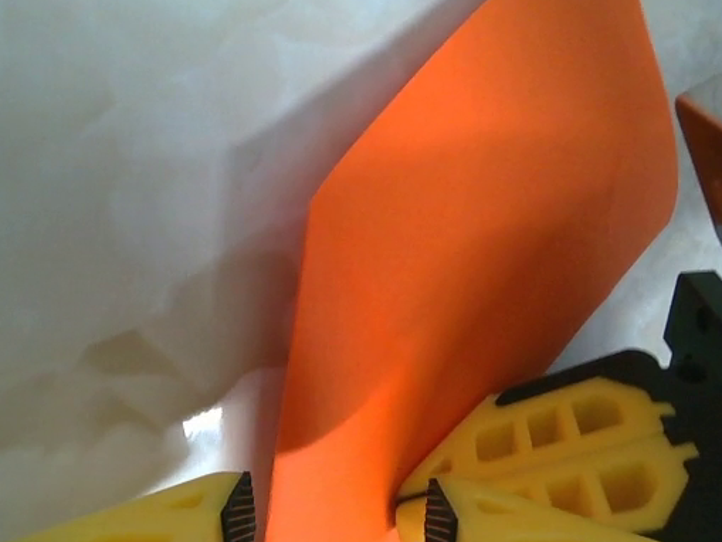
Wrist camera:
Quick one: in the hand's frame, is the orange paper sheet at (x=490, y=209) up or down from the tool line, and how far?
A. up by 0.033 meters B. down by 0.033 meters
A
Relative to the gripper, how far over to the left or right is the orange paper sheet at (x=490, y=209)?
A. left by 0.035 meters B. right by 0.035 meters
B
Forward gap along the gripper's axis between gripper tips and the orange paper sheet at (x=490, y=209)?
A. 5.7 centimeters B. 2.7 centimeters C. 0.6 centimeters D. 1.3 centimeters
A
